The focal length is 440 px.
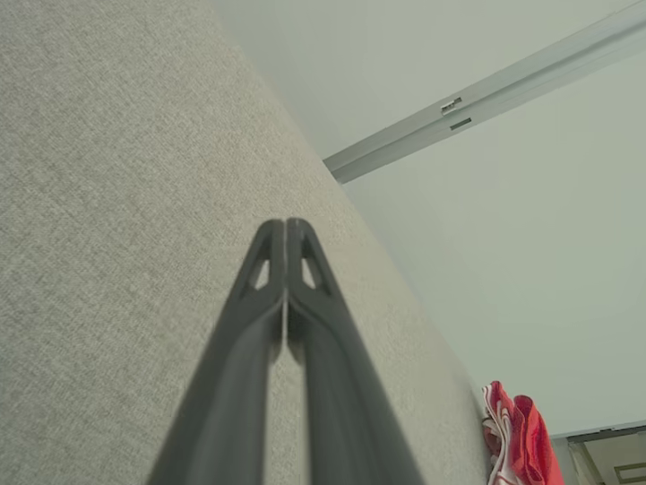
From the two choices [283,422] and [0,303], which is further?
[283,422]

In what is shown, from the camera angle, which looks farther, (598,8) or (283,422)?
(598,8)

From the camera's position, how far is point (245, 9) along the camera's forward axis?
61.4 centimetres

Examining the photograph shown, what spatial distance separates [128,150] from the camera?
20.4 centimetres

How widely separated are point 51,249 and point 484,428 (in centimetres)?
56.1

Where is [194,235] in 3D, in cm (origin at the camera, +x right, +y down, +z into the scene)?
(-6.7, -0.4, 22.6)

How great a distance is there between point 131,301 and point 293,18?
562mm

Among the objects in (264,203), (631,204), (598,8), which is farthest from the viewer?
(631,204)

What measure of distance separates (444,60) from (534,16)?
0.12 m

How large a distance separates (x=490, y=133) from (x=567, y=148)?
0.369ft

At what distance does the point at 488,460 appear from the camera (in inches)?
21.51

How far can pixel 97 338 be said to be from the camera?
0.531 feet

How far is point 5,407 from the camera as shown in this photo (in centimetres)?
12.9

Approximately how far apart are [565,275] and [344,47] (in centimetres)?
56.7

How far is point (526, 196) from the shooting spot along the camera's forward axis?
754 millimetres

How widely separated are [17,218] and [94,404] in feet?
0.24

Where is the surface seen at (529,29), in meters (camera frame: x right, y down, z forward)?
(0.272, -0.281, 0.584)

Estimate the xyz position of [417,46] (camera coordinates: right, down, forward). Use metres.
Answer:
(0.135, -0.280, 0.624)

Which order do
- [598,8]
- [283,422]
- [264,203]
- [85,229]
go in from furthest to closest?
1. [598,8]
2. [264,203]
3. [283,422]
4. [85,229]

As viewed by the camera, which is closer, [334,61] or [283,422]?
[283,422]

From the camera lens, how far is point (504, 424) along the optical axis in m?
0.54

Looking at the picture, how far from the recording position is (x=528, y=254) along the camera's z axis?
82.4cm

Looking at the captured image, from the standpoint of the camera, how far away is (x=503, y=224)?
2.610ft
